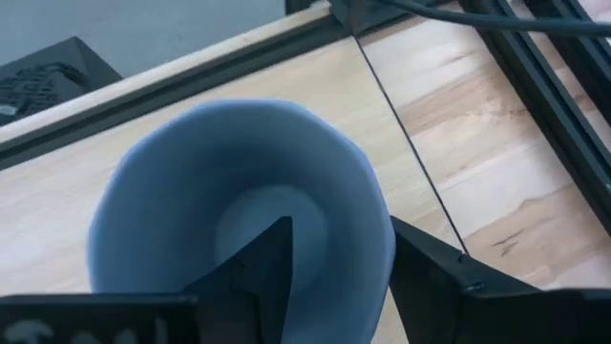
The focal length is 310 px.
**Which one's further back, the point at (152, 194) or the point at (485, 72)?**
I'd go with the point at (485, 72).

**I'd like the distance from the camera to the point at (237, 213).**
That's 5 inches.

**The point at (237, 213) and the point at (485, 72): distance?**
Best guess: 9 inches.

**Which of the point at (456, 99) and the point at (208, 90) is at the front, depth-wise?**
The point at (208, 90) sits closer.

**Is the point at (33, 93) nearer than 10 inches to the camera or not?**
no

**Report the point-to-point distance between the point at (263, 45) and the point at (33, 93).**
Approximately 20 inches.

